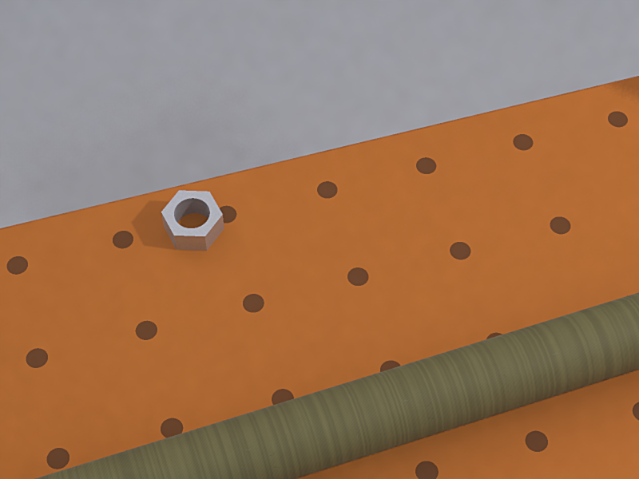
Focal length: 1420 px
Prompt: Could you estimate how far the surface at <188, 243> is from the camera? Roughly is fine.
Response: 20 inches.

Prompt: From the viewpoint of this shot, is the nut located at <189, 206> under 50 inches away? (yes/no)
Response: Yes.

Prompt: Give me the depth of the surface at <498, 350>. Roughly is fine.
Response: 18 inches.

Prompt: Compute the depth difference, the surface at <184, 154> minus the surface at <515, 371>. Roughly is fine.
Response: 46 inches.

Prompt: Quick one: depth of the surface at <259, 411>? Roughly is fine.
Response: 18 inches.

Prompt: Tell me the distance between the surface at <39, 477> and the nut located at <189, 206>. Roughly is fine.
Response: 4 inches.

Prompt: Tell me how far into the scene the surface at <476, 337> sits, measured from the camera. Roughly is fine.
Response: 20 inches.

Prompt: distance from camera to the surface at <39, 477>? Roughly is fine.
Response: 19 inches.

